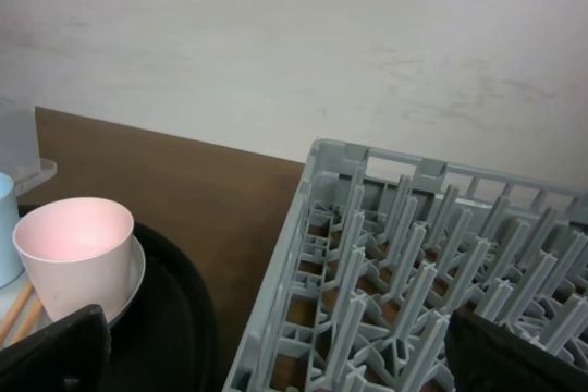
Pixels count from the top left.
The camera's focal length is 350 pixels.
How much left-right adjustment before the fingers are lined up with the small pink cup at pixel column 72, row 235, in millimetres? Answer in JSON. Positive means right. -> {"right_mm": -163}
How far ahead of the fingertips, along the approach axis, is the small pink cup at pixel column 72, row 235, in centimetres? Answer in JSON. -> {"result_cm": 16.7}
